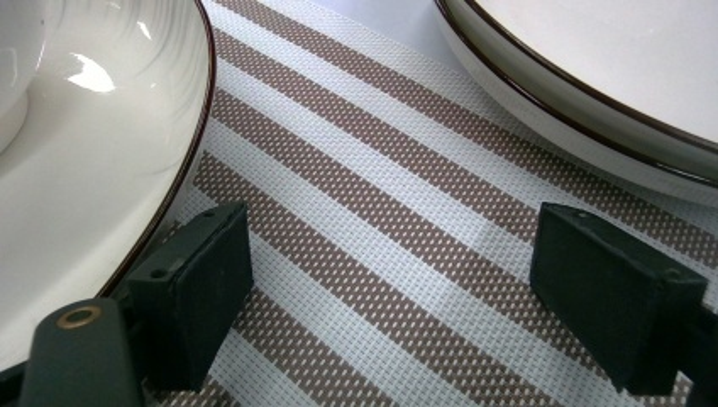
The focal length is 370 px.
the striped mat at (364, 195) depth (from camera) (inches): 4.5
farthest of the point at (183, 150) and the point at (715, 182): point at (183, 150)
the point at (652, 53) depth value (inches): 5.3
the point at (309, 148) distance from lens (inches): 4.8
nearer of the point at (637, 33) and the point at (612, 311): point at (612, 311)
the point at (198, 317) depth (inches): 2.6
